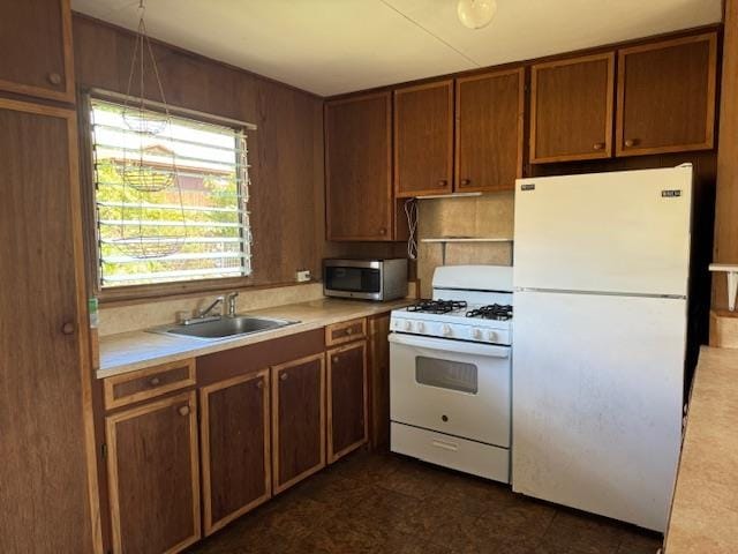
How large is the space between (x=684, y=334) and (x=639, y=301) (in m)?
0.21

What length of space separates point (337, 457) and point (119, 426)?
1.37 metres

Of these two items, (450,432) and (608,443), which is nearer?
(608,443)

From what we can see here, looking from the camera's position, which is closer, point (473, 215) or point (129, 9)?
point (129, 9)

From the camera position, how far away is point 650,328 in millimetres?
2229

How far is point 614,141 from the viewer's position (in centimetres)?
261

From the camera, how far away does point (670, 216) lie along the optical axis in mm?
2160

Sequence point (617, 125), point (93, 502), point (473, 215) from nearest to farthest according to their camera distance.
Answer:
1. point (93, 502)
2. point (617, 125)
3. point (473, 215)

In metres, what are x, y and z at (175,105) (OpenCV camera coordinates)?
(-0.97, -0.86, 2.59)

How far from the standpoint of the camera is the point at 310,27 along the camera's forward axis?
2.36 meters

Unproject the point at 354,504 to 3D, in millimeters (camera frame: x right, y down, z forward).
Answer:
(-72, 1139, 2584)

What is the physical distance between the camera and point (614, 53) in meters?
2.57

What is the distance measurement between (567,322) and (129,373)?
1887 millimetres

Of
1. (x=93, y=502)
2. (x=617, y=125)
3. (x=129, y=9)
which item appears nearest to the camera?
(x=93, y=502)

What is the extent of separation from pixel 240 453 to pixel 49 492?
2.72 feet

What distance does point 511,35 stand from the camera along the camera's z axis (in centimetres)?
247

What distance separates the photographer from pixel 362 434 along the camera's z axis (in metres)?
3.11

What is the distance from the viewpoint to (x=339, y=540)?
7.50ft

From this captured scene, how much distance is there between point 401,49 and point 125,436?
2.19m

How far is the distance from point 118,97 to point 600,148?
2339 mm

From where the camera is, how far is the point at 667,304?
2.19 metres

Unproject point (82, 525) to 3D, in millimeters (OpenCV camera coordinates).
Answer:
(-958, 831, 1727)

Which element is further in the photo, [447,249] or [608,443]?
[447,249]
